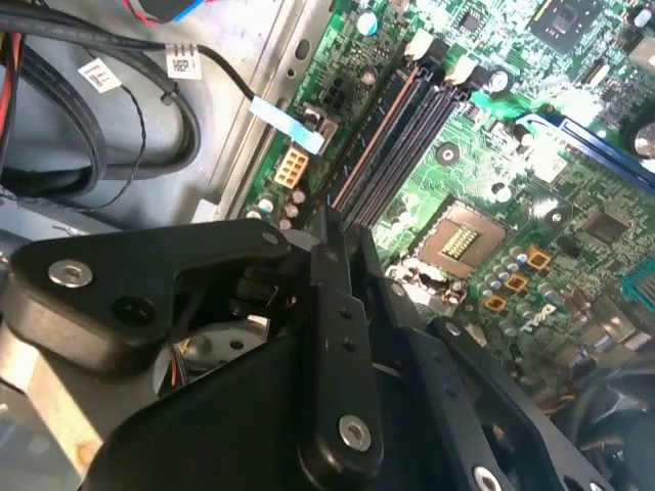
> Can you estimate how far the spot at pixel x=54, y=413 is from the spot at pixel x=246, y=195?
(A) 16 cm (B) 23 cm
A
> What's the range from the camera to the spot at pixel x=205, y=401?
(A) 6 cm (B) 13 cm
A
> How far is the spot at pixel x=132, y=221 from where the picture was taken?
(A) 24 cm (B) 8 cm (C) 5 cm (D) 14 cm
A
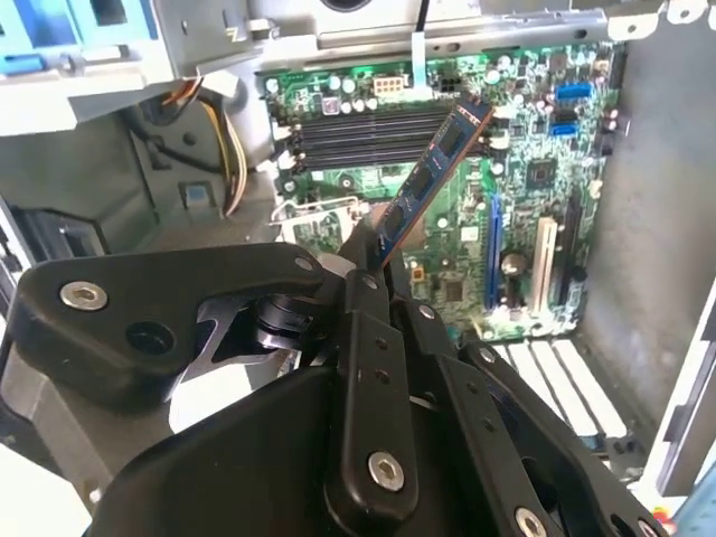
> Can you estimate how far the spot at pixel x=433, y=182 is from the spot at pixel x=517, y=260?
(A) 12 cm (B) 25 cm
B
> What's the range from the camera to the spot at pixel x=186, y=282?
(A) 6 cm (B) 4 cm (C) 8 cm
C
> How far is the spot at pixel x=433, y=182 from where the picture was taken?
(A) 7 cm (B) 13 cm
B
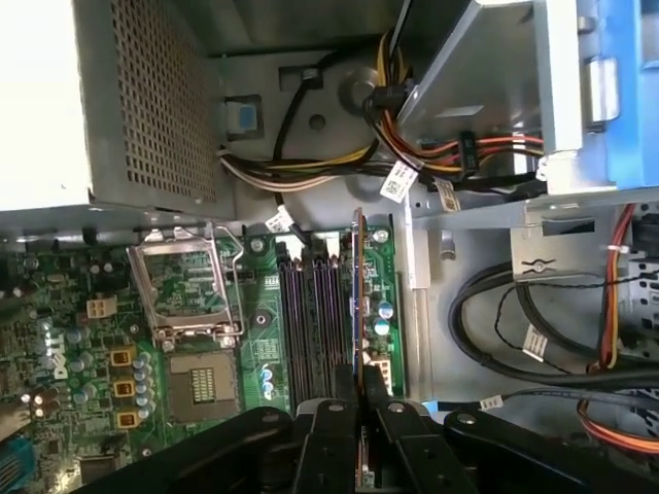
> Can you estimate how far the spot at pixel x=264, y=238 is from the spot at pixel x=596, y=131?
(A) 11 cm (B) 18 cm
B
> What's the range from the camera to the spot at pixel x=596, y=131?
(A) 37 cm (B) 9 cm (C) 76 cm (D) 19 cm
B
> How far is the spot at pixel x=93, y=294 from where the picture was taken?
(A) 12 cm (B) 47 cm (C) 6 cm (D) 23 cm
D
